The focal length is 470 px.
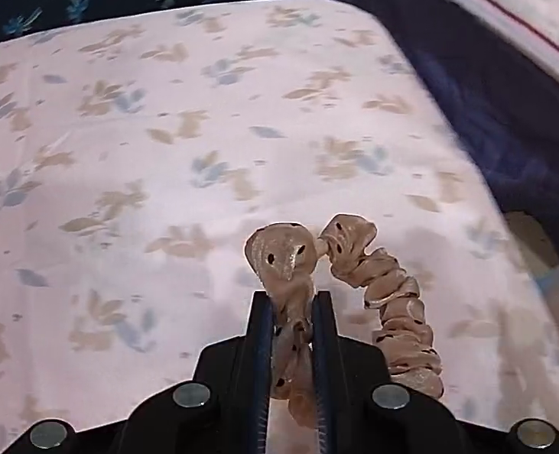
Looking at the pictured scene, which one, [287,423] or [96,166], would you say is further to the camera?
[96,166]

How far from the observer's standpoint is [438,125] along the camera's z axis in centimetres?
30.2

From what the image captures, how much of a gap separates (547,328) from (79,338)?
0.246 m

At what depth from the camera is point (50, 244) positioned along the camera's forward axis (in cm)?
23.8

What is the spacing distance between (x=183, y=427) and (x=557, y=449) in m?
0.061

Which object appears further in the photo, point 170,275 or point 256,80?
point 256,80

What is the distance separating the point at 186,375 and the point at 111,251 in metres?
0.079

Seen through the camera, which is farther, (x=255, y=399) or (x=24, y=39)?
(x=24, y=39)

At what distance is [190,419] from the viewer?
0.073 metres

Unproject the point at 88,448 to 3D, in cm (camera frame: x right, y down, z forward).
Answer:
(-3.3, 4.0, 7.2)

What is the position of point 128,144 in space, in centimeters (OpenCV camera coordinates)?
(-9.3, -4.9, 27.6)

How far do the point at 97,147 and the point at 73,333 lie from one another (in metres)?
0.118

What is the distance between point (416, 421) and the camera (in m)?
0.071

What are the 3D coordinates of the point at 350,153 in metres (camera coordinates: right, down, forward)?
(0.043, -0.044, 0.279)

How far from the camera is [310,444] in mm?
196

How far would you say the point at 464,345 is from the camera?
0.727 feet

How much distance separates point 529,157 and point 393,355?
57.8cm

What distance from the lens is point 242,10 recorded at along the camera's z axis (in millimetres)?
355

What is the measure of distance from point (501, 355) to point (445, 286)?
0.048 meters

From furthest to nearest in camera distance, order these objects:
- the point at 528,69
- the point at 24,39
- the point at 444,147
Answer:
the point at 528,69, the point at 24,39, the point at 444,147

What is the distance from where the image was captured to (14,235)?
0.239 m

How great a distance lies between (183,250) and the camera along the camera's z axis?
0.243m

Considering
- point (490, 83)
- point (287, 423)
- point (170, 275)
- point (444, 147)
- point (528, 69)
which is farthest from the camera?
point (490, 83)
